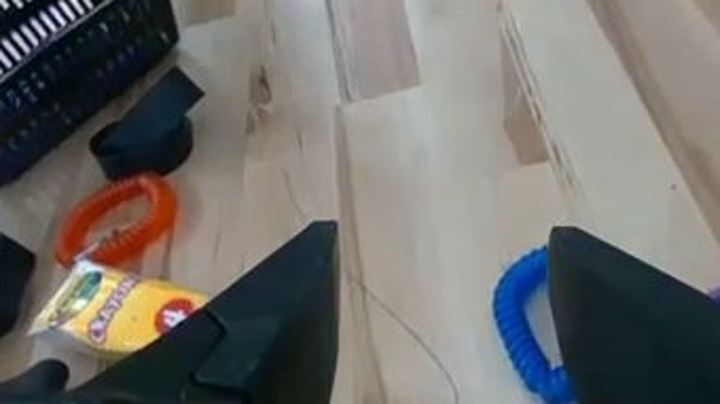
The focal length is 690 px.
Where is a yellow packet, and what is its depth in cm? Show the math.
Pixel: (111, 311)
Edges: (107, 356), (128, 274)
Apparent span = sqrt((128 - 107)^2 + (356 - 274)^2) = 85 px
Physical span: about 3.2 cm
Depth = focal length * physical span / apparent span = 690 * 3.2 / 85 = 26.0 cm
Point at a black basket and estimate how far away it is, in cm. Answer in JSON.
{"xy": [73, 58], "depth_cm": 34.7}
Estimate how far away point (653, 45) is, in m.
0.308
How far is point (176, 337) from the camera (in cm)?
6.9
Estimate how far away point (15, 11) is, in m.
0.411
